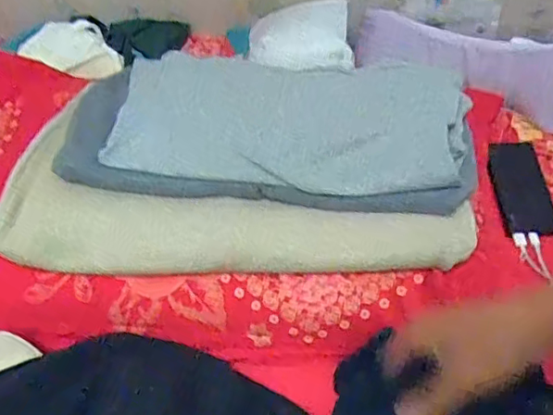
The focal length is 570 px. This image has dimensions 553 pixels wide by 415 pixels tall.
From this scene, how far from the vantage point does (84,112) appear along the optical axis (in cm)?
67.7

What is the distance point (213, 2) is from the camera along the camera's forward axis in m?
0.925

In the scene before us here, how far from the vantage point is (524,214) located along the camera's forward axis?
2.451 ft

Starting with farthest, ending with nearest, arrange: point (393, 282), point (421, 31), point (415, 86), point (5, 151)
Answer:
point (421, 31) > point (5, 151) > point (415, 86) > point (393, 282)

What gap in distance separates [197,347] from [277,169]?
208 millimetres

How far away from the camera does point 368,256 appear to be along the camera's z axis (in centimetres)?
57.6

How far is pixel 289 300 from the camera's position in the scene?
1.941 ft

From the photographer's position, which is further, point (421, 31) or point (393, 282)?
point (421, 31)

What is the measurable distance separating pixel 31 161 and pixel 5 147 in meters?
0.122

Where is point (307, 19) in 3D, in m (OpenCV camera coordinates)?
(0.045, -0.266, 0.813)

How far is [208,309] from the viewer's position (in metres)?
0.603

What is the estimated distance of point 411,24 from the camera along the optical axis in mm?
868

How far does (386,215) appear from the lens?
0.580m

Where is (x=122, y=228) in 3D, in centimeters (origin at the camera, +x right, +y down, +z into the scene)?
(-16.0, 2.2, 59.8)

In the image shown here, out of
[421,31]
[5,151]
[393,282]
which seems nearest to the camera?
[393,282]

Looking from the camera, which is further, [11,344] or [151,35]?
[151,35]

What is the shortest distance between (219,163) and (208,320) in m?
0.166

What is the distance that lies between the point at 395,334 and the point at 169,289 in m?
0.238

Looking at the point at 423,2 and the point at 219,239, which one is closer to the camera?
the point at 219,239

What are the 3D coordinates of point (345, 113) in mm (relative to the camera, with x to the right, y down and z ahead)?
(75, -102, 622)

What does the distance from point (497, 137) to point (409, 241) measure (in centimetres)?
33.7

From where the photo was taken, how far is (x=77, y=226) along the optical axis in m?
0.597

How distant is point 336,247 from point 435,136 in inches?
5.96
